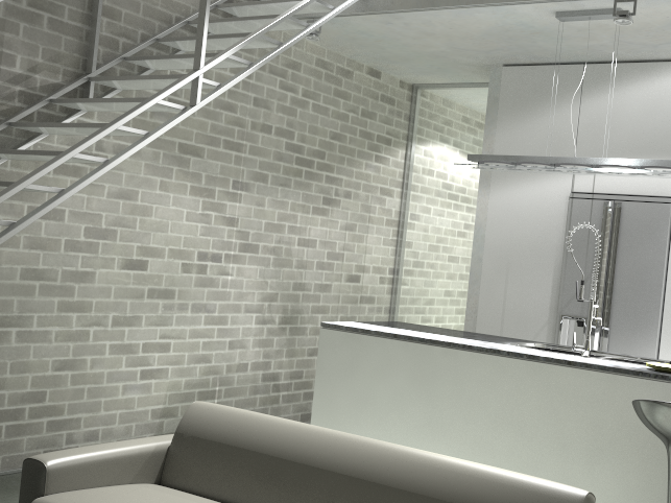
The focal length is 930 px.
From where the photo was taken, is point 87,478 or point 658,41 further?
point 658,41

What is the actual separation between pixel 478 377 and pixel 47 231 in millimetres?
2559

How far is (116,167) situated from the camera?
224 inches

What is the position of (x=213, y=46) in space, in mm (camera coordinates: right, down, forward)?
(-746, -1257, 5731)

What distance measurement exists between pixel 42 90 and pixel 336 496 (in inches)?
119

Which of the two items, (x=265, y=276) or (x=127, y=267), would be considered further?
(x=265, y=276)

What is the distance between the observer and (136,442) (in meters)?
3.86

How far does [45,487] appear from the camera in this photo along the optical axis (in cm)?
346

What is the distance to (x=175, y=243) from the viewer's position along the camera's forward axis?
6.15 m

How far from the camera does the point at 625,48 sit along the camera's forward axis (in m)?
6.25

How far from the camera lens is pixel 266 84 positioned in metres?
6.75

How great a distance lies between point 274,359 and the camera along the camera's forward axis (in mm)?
7085

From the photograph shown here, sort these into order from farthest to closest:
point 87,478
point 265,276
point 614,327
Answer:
point 265,276, point 614,327, point 87,478

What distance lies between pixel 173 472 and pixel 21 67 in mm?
2494

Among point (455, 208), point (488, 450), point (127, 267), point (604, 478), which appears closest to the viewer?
point (604, 478)

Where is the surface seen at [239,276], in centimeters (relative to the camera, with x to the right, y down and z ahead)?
(-69, 18, 668)

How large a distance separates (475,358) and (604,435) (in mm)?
812

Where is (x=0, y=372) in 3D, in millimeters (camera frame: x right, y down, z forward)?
(-1831, 661, 5161)

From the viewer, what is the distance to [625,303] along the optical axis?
21.1ft

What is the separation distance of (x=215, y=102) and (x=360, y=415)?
2.37 m

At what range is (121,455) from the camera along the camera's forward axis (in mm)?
3748

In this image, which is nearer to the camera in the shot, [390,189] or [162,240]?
[162,240]

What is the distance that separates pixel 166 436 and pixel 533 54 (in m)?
4.13
